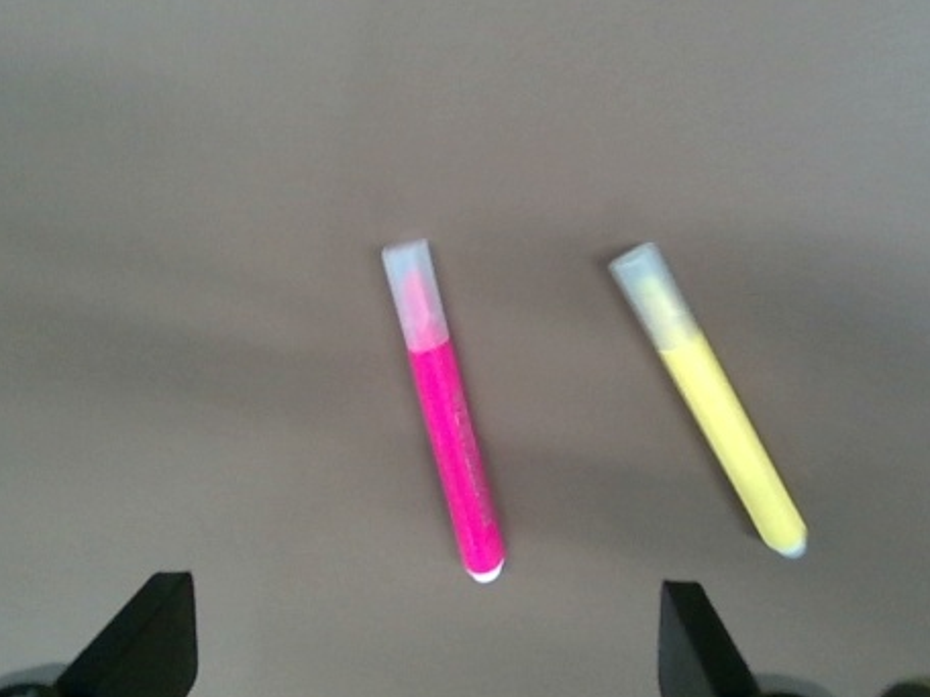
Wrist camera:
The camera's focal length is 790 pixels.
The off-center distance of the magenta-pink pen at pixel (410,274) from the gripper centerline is 0.5 inches left.
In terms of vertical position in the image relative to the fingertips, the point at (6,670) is further down.
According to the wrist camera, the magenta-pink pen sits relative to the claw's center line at 2.3 inches up.
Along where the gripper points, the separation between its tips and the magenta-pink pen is 4.3 inches.
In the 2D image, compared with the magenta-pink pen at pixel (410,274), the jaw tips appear lower.
